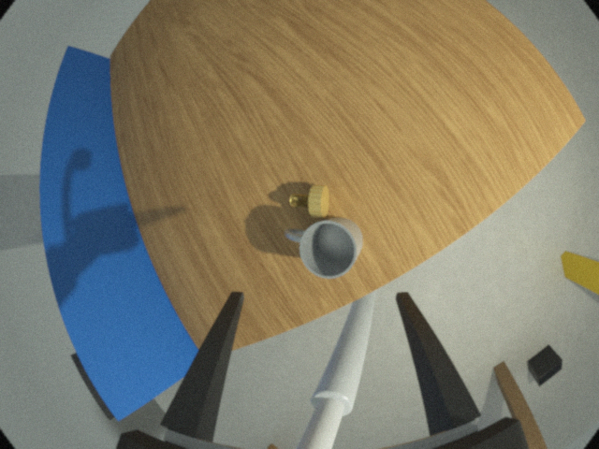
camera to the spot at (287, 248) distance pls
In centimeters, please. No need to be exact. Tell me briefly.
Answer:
About 38 cm from the camera.
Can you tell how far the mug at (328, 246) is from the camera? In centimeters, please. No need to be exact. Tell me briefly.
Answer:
The mug at (328, 246) sits about 35 cm away.
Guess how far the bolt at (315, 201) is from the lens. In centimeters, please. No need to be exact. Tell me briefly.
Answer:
Approximately 31 cm.
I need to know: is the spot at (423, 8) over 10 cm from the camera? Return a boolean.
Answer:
true
